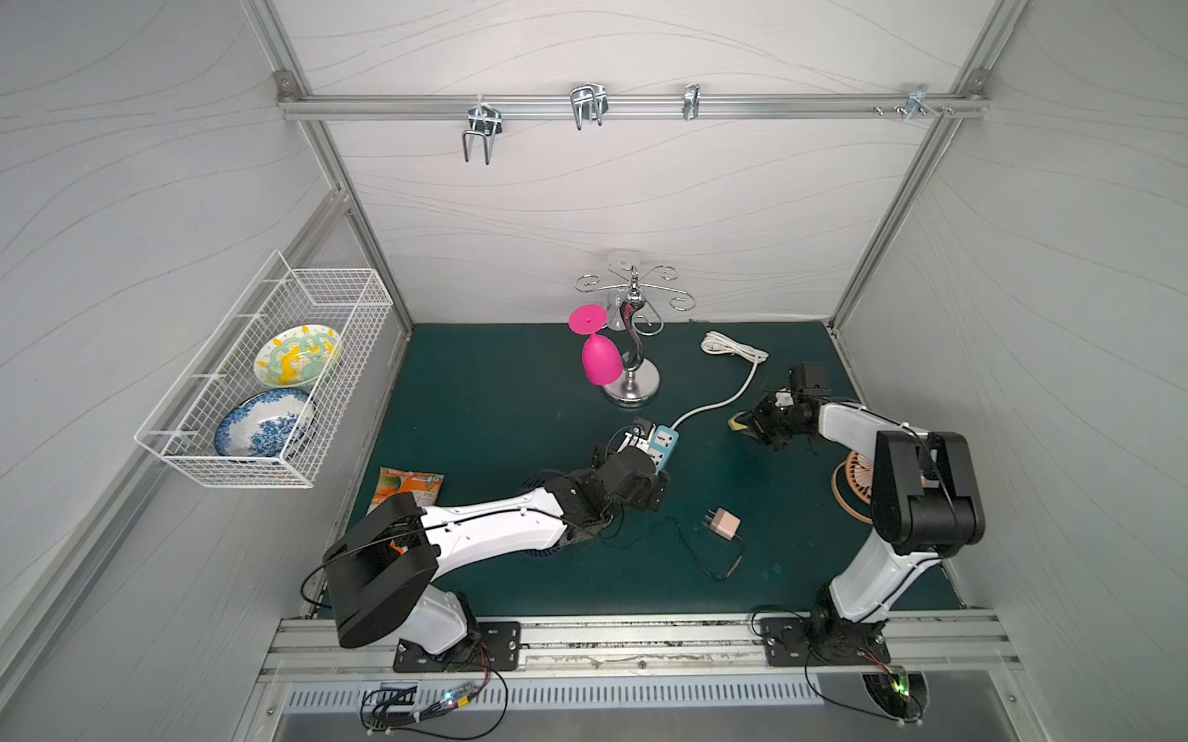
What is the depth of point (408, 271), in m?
1.140
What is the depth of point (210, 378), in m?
0.610
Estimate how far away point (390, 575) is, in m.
0.426
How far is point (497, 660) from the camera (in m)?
0.736
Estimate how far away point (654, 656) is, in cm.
74.4
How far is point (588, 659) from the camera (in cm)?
74.3
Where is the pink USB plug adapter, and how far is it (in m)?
(723, 520), 0.866 m
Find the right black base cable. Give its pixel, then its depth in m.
(815, 692), 0.698 m
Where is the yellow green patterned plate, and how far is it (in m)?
(296, 357), 0.717 m
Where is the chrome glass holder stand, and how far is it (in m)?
(638, 383), 1.120 m
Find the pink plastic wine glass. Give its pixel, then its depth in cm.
(602, 361), 93.3 cm
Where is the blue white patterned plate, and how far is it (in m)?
(260, 425), 0.635 m
